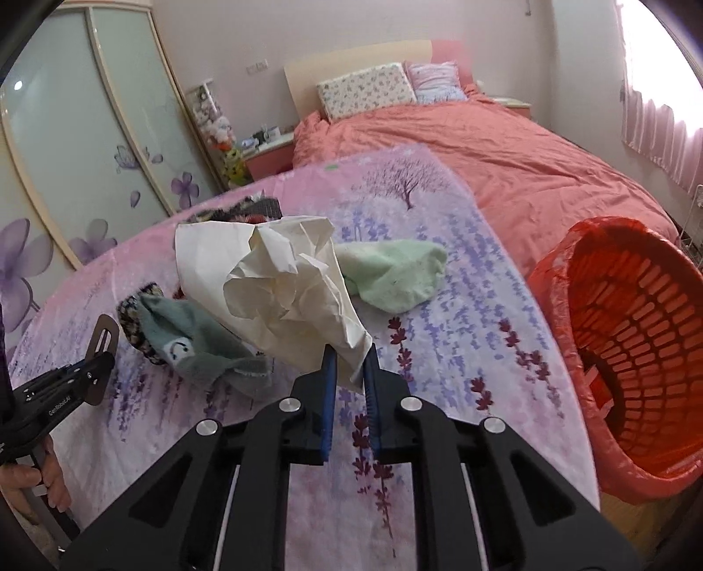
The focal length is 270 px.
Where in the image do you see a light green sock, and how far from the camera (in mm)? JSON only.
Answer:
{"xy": [396, 277], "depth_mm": 156}

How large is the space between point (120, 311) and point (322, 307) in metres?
0.182

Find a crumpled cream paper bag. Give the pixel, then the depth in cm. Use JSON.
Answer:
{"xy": [281, 286], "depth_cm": 10.6}

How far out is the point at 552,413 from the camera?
0.327 ft

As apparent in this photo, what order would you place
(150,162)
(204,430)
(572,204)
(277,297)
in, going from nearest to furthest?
1. (204,430)
2. (277,297)
3. (572,204)
4. (150,162)

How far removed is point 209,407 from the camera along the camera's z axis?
146 millimetres

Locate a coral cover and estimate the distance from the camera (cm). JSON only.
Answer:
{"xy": [505, 145], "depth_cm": 90.7}

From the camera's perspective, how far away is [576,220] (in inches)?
19.97

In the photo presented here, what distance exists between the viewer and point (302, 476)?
109mm

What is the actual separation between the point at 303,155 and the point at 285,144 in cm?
52.9

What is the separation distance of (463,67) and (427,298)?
94.03 inches

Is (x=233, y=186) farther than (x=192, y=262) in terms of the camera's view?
Yes

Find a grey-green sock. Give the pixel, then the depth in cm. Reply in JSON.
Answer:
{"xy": [193, 347], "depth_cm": 13.8}

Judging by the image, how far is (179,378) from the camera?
166 mm

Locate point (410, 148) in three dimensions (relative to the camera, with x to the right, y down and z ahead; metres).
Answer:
(0.086, -0.202, 0.356)

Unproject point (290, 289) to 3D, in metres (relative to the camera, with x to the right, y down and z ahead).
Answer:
(-0.024, 0.001, 0.106)

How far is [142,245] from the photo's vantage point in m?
0.384

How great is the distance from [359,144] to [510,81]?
6.340 feet

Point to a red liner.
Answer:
(633, 347)

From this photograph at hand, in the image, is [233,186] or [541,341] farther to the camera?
[233,186]

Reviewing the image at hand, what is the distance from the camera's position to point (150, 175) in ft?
3.871

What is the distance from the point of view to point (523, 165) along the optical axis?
0.763m
